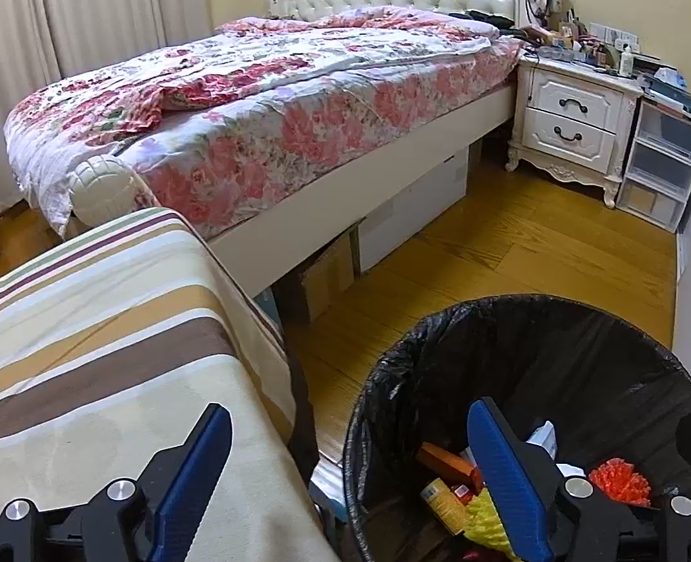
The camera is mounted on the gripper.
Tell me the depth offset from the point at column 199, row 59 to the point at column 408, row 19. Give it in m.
~0.350 m
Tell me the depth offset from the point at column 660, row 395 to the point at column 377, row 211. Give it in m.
~0.874 m
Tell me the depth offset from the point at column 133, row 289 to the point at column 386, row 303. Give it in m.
~0.871 m
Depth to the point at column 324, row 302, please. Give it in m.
~1.062 m
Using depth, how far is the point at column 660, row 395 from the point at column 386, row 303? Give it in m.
~0.881 m
